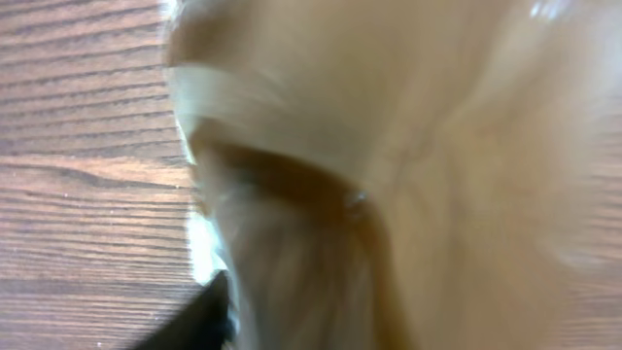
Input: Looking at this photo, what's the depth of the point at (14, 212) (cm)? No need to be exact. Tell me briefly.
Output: It's 16 cm away.
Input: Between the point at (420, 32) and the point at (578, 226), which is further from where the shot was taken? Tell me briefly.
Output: The point at (578, 226), it's more distant.
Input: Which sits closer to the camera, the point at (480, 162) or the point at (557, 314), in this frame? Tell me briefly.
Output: The point at (480, 162), by the look of it.
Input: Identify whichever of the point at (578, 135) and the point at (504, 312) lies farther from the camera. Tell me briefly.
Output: The point at (504, 312).
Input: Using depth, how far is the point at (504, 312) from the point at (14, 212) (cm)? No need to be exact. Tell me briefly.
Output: 26 cm or so.
